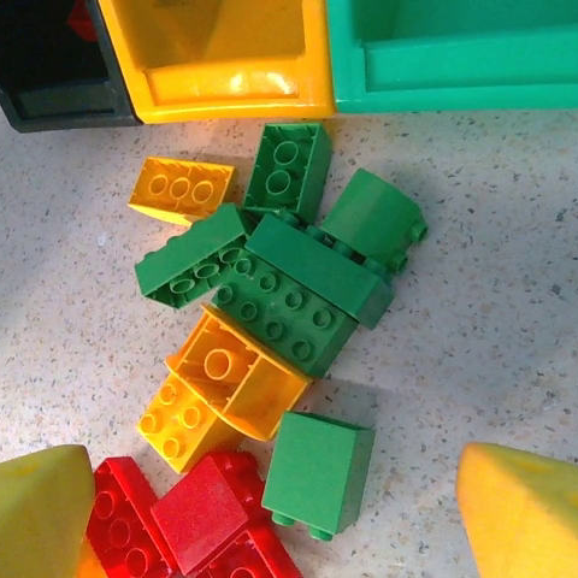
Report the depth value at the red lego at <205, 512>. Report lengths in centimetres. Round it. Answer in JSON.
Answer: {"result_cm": 19}
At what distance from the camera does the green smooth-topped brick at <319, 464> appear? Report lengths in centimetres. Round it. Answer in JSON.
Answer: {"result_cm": 18}
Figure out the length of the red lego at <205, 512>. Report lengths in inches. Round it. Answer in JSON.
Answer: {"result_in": 2}
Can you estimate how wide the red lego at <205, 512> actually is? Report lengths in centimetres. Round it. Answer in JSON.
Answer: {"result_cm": 3}
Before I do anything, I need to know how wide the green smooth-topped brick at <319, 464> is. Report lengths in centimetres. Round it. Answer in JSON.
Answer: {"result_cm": 4}
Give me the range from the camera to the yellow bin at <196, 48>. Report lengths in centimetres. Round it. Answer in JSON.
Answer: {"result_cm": 29}
